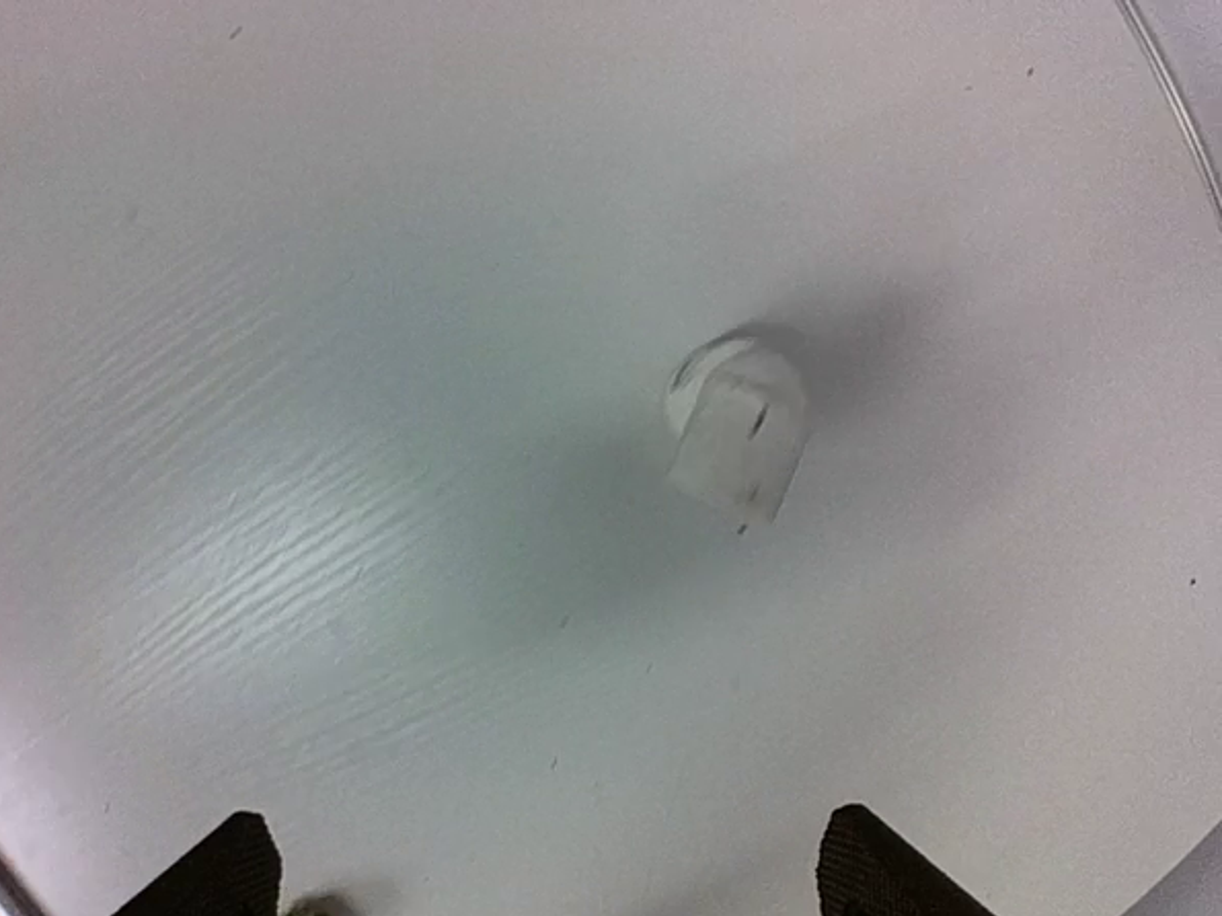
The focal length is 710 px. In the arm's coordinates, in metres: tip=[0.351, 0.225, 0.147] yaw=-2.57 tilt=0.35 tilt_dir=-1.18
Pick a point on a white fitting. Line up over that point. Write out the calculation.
White fitting: pixel (736, 399)
Going straight down, the gripper lands at: (526, 593)
Gap right in the picture ≈ 0.072 m
Gap up in the picture ≈ 0.066 m
Picture right, in the arm's axes = (cos(yaw), sin(yaw)) = (cos(-2.57), sin(-2.57)) = (-0.841, -0.541)
Picture up, in the arm's axes = (-sin(yaw), cos(yaw)) = (0.541, -0.841)
Move = gap right × picture right + gap up × picture up = 0.072 × (-0.841, -0.541) + 0.066 × (0.541, -0.841) = (-0.025, -0.094) m
Goal = tip + move = (0.351, 0.225) + (-0.025, -0.094) = (0.326, 0.131) m
Distance to move = √((-0.025)² + (-0.094)²) = 0.097 m
Lined up before the move (within 0.02 m)? 0.097 ≥ 0.02, so no
